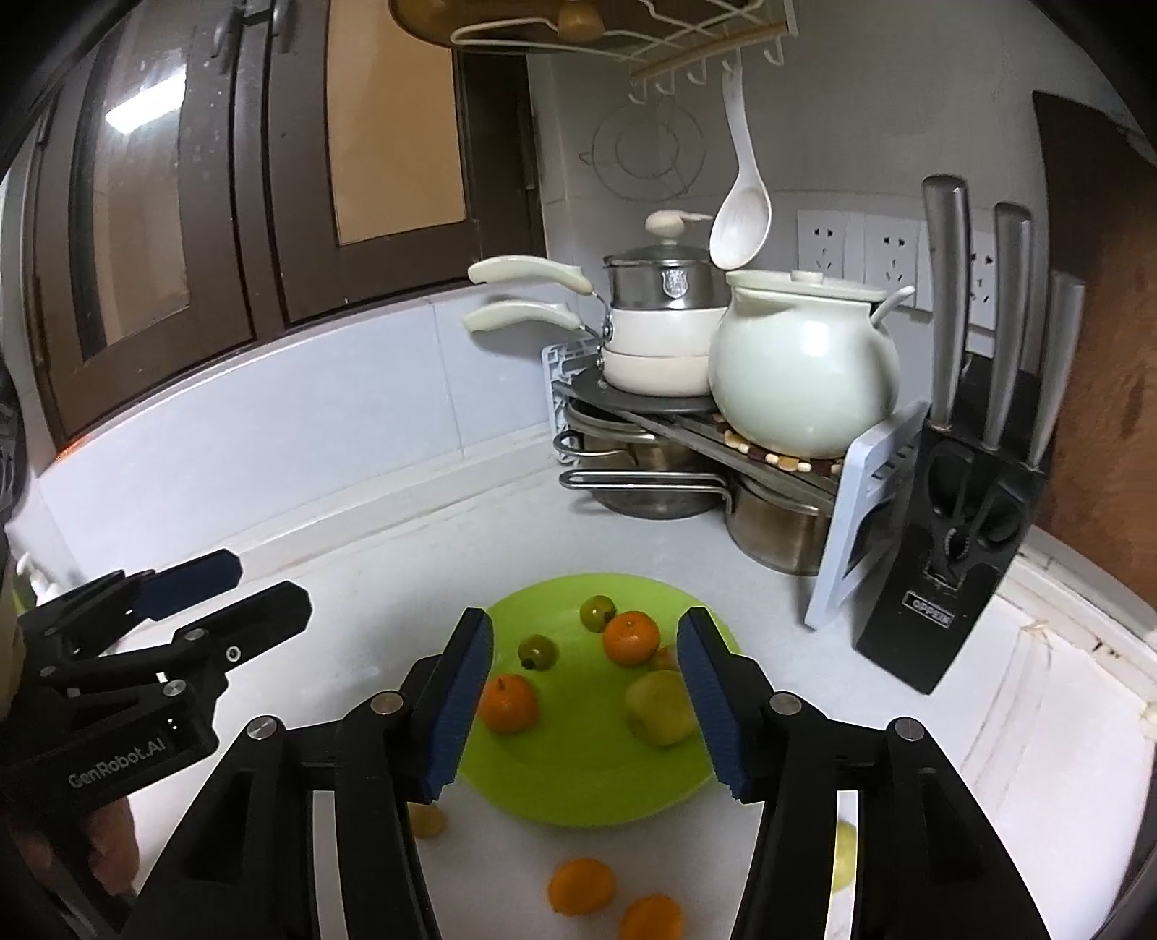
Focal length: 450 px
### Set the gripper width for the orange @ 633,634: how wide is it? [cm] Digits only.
4.1

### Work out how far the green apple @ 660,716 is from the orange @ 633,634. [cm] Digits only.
7.5

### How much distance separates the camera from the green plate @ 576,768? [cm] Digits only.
24.6

